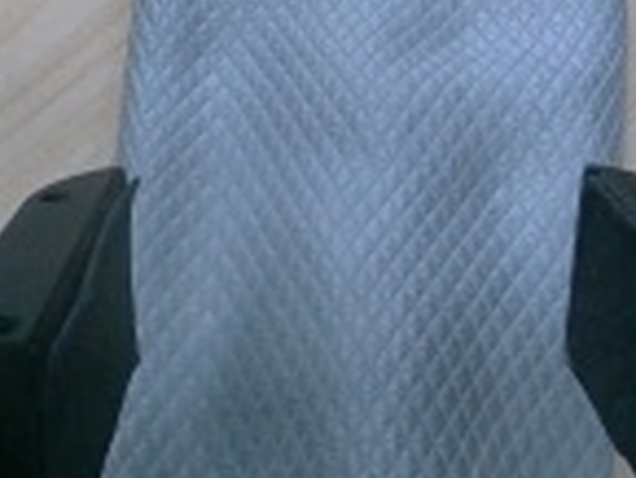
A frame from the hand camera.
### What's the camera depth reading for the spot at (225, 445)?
12.8 centimetres

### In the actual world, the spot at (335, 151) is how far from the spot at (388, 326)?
2.8 centimetres

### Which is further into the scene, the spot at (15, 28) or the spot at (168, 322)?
the spot at (15, 28)

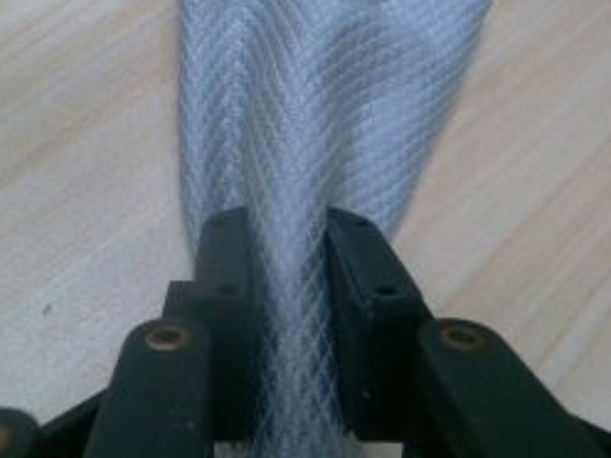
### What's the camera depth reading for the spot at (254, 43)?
10.9 centimetres

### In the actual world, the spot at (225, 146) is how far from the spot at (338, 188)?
2.3 centimetres

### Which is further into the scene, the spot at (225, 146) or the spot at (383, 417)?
the spot at (225, 146)

